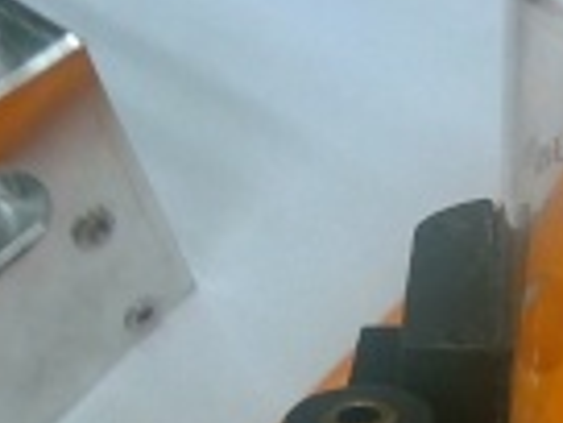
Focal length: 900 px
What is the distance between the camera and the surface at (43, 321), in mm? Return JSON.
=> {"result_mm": 186}
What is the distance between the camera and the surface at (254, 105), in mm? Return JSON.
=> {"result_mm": 250}
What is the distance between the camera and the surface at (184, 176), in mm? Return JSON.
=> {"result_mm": 238}
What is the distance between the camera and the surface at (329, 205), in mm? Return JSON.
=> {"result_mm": 225}
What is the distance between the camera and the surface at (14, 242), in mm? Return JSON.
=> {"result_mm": 172}
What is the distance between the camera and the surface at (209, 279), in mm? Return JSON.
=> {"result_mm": 217}
